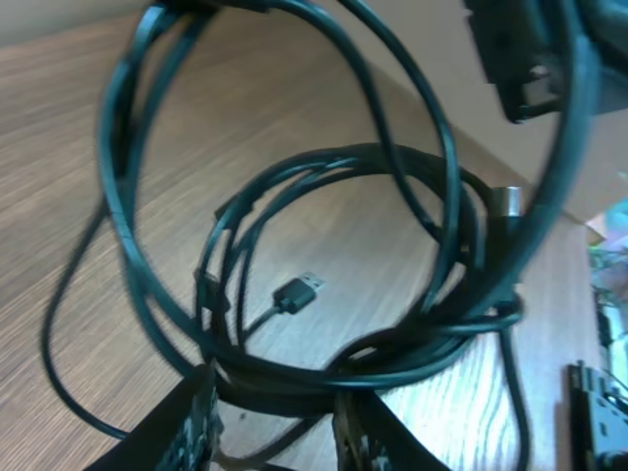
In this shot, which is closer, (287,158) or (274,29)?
(287,158)

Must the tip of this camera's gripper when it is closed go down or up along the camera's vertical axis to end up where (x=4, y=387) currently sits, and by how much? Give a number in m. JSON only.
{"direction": "down", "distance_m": 0.063}

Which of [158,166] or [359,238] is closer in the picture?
[158,166]

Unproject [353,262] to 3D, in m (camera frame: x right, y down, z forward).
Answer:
(0.043, 0.030, 0.476)

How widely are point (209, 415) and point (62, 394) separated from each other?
0.24m

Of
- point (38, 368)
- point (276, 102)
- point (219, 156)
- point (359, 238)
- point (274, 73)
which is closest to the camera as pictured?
point (38, 368)

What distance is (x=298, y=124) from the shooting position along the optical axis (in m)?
0.58

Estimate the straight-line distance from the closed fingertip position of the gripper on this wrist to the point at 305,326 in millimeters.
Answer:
302

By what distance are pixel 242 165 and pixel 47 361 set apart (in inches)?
11.16

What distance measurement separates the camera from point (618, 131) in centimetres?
73.5

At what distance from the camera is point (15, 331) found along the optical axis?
0.895ft

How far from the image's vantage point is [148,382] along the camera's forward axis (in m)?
0.30

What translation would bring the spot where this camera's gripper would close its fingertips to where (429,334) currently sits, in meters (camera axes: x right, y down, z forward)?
(0.034, -0.012, 0.001)

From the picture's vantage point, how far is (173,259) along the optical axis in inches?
14.40

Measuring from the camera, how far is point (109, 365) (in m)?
0.29

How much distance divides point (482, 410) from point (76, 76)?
1.805ft

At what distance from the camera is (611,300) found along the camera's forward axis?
241.4 cm

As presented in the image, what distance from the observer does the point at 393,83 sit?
819mm

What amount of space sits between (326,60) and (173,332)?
57.9cm

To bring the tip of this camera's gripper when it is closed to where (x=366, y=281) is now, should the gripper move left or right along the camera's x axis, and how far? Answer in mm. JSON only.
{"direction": "right", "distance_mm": 65}

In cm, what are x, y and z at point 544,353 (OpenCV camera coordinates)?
(28.5, 14.7, 54.5)

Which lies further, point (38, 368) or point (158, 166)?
point (158, 166)

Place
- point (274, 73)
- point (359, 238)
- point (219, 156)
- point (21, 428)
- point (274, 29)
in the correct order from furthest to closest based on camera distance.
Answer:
point (274, 29) → point (274, 73) → point (359, 238) → point (219, 156) → point (21, 428)

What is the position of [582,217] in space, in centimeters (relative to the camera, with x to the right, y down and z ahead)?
(50.5, -3.3, 83.7)

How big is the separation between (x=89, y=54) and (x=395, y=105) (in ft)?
1.65

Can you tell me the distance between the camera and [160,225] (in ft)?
1.25

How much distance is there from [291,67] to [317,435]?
0.54 m
